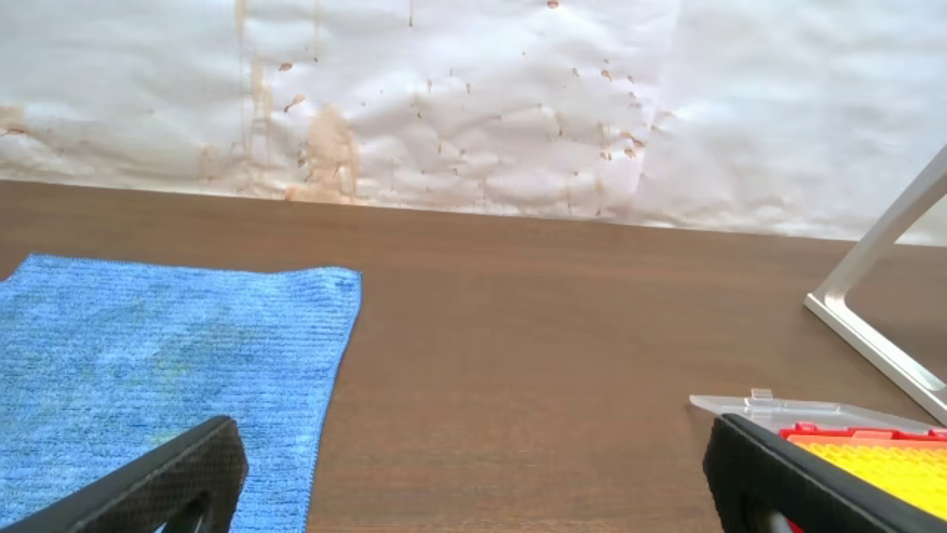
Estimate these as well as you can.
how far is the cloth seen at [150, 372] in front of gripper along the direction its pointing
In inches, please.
6.7 inches
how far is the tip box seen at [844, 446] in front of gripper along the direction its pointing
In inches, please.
5.0 inches
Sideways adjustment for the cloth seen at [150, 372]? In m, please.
left: 0.222 metres
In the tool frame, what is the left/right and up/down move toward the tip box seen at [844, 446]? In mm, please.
right: 196 millimetres, down: 124 millimetres
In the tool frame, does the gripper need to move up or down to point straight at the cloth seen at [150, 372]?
down
